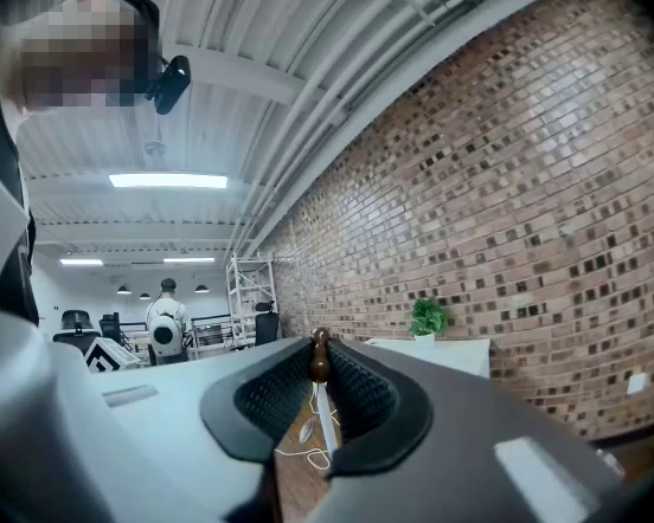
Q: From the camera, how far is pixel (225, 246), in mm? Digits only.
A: 4202
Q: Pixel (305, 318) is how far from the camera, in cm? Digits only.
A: 213.9
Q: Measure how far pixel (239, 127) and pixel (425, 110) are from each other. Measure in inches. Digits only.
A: 70.1
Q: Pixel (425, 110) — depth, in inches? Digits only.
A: 32.9
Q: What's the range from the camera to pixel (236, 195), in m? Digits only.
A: 2.669
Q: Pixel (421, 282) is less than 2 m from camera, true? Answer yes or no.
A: yes
